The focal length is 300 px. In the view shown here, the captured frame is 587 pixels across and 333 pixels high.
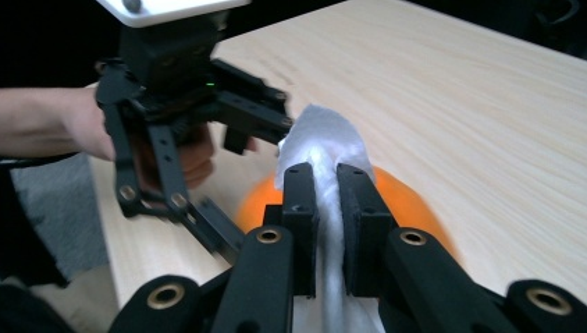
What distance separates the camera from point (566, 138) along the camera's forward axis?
305 mm

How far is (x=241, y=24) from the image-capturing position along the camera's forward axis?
595 mm

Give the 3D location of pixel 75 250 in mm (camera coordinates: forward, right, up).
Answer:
(1029, -746, -286)

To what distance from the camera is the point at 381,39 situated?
0.48 metres

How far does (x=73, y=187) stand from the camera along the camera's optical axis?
123.5cm

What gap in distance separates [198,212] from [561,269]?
25.5 centimetres

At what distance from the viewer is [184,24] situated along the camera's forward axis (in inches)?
5.89

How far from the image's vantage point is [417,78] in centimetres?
40.0

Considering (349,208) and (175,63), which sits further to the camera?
(175,63)

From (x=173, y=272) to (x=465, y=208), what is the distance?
0.25 meters

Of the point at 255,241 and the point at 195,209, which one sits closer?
the point at 255,241

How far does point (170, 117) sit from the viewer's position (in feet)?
0.54

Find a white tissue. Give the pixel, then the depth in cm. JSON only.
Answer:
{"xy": [322, 138], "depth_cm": 12.9}

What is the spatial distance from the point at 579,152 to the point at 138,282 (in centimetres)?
41.5

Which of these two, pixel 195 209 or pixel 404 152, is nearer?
pixel 195 209

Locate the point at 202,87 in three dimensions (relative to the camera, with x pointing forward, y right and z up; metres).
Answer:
(0.175, -0.053, 0.046)

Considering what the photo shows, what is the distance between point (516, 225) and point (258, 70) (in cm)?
36.1

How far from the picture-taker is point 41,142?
23.5cm
